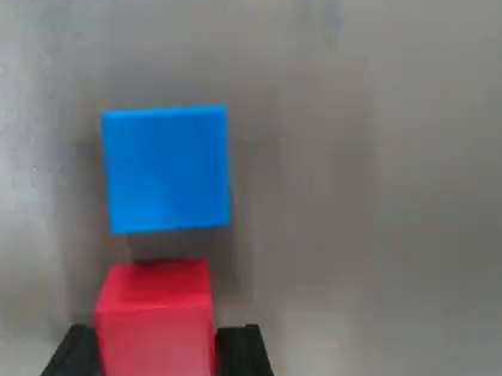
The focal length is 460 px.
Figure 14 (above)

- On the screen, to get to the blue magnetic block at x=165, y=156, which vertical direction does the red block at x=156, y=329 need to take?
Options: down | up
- up
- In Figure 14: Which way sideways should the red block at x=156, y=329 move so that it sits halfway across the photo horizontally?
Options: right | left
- right
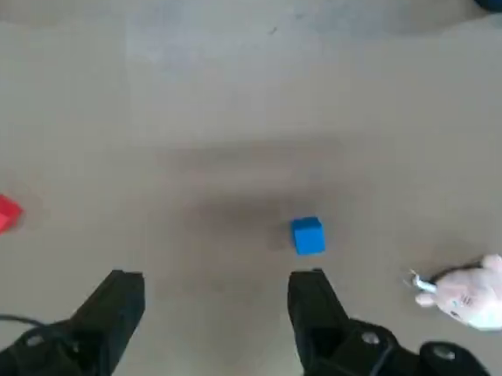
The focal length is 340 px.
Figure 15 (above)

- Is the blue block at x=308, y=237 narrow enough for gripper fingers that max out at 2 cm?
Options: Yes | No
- No
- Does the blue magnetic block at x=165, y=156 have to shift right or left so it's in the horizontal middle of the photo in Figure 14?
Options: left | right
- right
